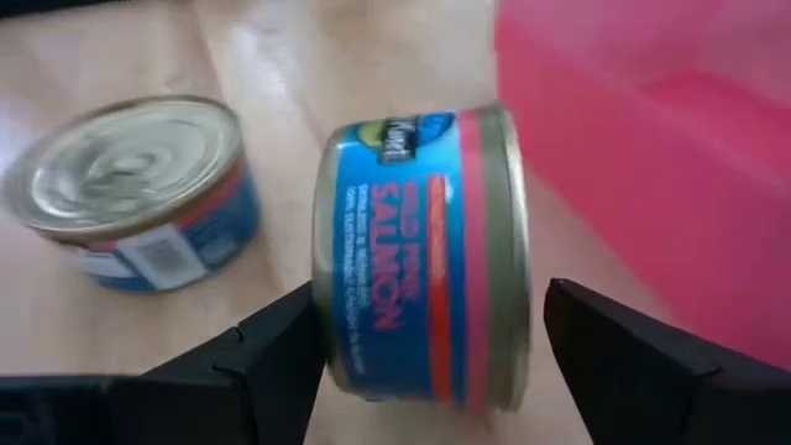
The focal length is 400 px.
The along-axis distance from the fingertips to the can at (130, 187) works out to 4.4 cm.
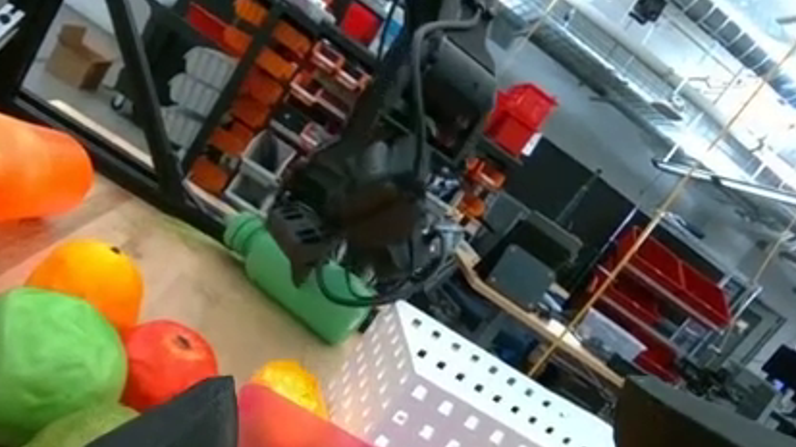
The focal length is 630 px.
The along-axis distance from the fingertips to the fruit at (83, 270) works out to 25.6 cm.
